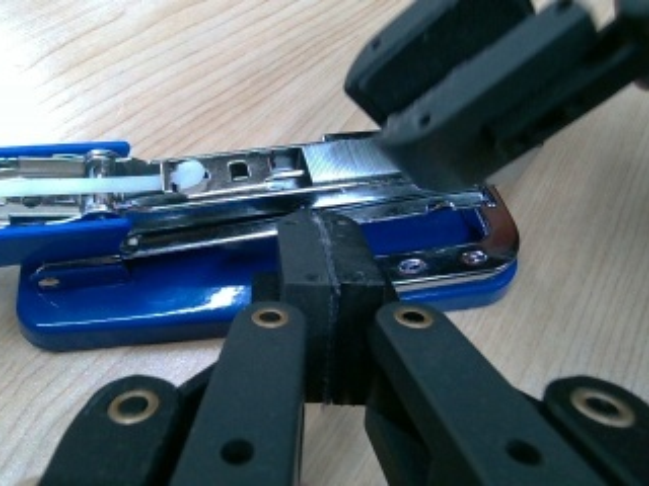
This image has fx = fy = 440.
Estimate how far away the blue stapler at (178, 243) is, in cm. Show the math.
Physical span ≈ 4.3 cm
Endpoints: (174, 159), (183, 339)
Apparent span = sqrt((183 - 174)^2 + (339 - 159)^2) = 180 px
Distance = focal length * physical span / apparent span = 440 * 4.3 / 180 = 10.5 cm
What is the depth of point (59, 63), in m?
0.171
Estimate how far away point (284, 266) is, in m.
0.067
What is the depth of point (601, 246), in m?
0.141
